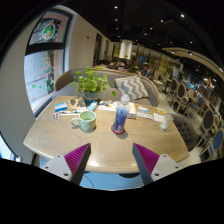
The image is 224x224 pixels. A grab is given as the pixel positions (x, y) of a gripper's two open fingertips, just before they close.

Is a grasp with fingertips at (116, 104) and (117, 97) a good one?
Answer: No

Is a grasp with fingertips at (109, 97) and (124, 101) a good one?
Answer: No

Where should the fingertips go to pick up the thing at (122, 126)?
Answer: [[117, 98], [132, 102]]

